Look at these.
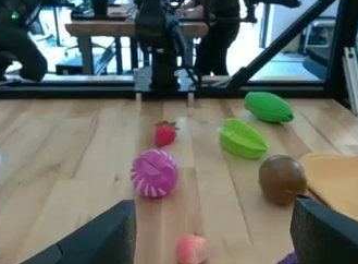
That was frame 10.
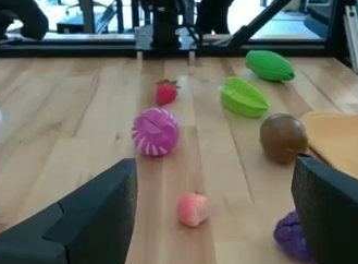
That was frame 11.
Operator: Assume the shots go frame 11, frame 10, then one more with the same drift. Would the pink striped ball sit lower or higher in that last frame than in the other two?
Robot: lower
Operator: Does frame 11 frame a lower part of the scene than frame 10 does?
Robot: yes
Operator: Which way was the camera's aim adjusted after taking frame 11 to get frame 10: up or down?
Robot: up
